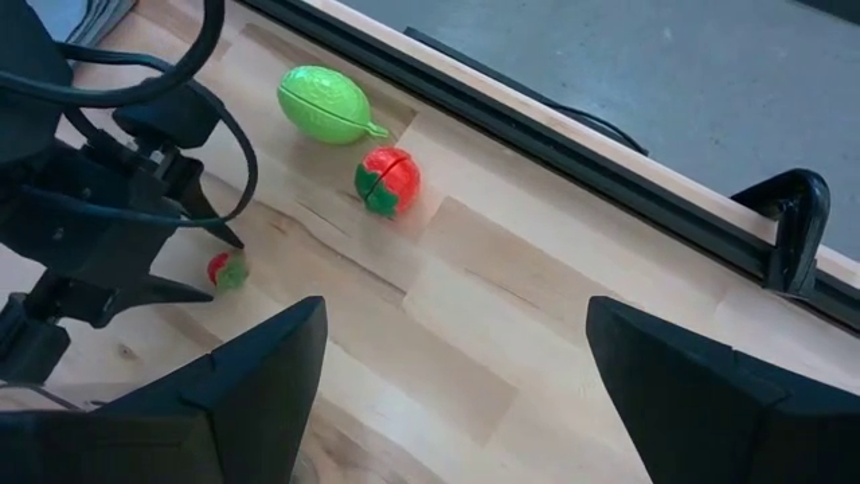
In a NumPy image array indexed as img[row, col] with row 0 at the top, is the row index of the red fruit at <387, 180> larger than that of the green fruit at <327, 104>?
yes
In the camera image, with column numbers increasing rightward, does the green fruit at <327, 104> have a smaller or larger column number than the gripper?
smaller
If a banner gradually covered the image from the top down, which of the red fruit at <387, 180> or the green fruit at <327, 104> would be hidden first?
the green fruit
